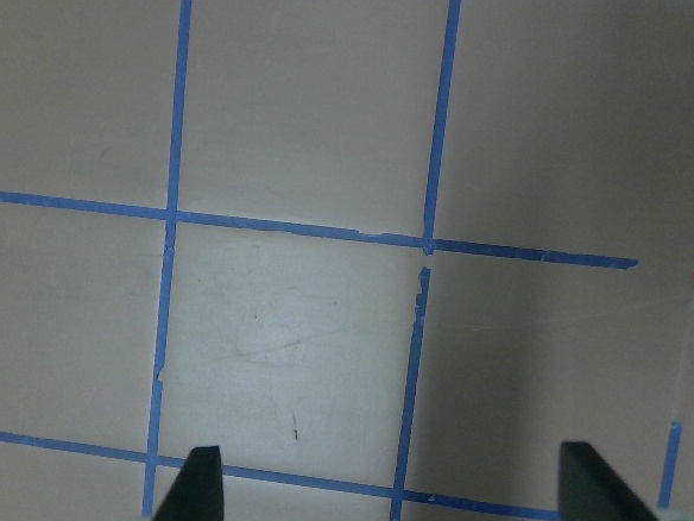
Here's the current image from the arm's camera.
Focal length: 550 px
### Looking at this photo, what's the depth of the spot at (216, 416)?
Its depth is about 525 millimetres.

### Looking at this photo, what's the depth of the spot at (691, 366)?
Its depth is about 488 millimetres.

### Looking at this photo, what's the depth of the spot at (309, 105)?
Its depth is about 494 millimetres.

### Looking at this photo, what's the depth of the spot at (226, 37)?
Its depth is about 494 millimetres.

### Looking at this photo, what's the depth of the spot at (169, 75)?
Its depth is about 501 millimetres.

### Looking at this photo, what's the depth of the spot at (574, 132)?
Its depth is about 479 millimetres.

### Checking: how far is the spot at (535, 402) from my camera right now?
About 501 millimetres from the camera.

